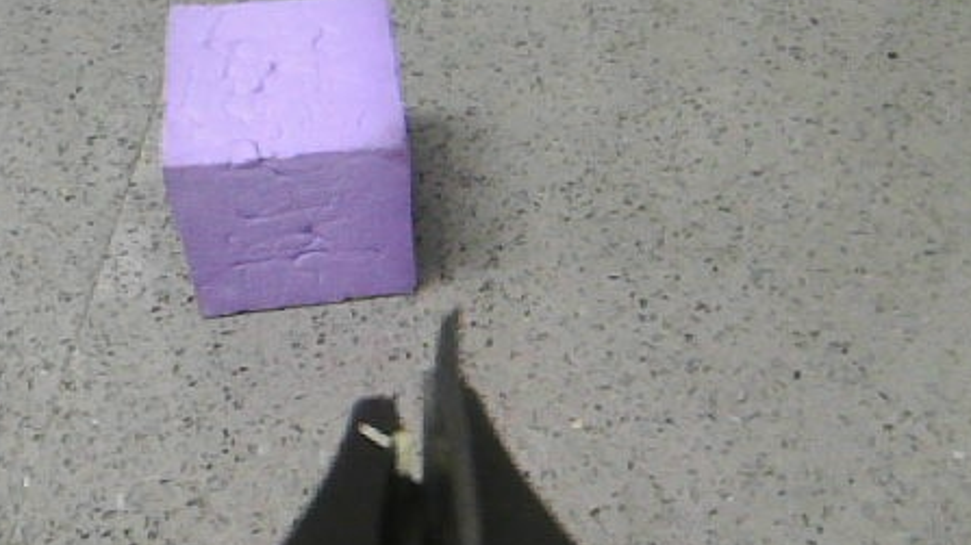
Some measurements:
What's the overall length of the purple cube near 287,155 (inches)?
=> 3.2 inches
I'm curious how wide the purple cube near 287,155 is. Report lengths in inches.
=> 2.2 inches
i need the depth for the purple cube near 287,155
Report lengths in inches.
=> 9.8 inches
